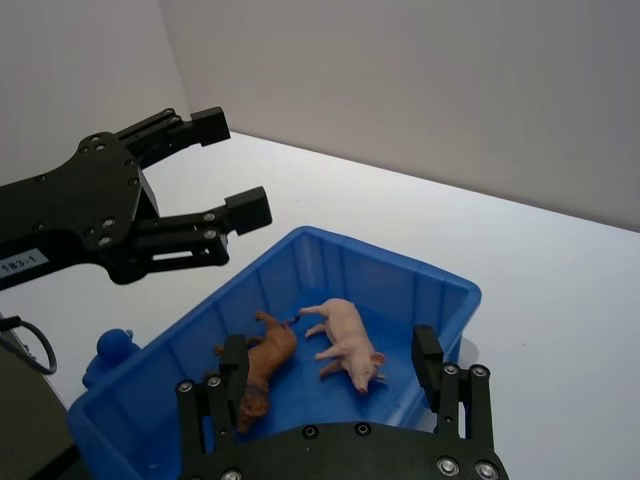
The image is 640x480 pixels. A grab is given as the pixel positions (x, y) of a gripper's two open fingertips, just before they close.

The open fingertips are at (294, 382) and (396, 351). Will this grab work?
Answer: Yes

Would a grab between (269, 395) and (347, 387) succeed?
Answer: No

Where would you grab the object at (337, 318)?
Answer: [[303, 367], [378, 341]]

